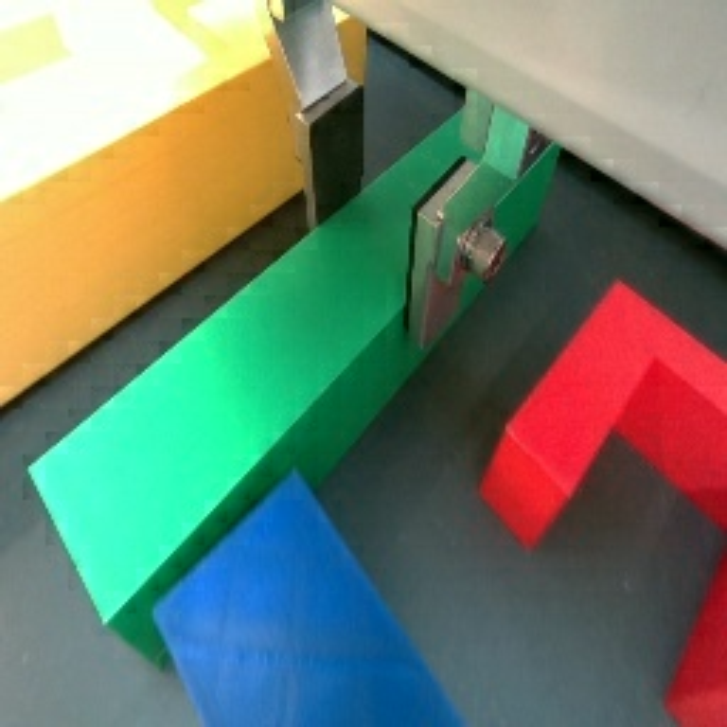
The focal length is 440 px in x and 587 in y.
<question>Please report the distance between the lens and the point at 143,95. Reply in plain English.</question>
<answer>The depth is 0.147 metres.</answer>
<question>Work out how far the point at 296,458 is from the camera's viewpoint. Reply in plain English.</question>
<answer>Estimated at 0.133 metres.</answer>
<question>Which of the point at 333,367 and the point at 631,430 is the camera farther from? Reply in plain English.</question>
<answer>The point at 631,430 is more distant.</answer>
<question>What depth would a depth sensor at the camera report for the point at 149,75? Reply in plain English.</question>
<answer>I'd say 0.168 metres.</answer>
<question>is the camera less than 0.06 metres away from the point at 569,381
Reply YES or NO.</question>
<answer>NO</answer>
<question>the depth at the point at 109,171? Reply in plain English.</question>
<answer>About 0.138 metres.</answer>
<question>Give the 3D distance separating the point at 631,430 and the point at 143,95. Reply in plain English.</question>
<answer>Roughly 0.187 metres in a straight line.</answer>
